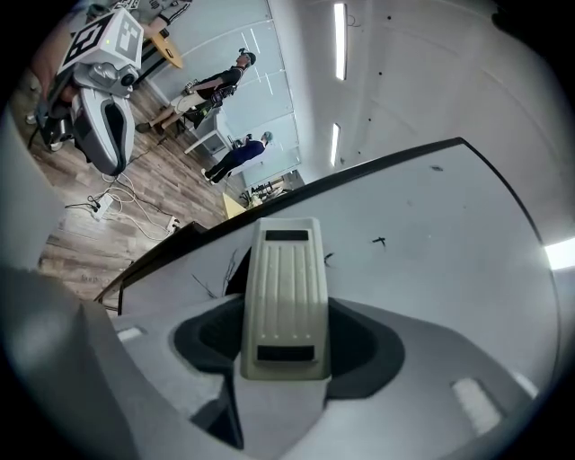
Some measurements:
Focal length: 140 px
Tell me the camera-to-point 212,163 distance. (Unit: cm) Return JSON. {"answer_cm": 311.9}
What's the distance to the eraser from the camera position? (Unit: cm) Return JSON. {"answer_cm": 8.5}
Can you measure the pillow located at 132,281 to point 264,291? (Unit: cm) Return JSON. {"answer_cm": null}
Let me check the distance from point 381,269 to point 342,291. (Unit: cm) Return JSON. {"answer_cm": 4.2}
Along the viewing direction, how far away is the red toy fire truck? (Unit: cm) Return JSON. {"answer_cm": null}
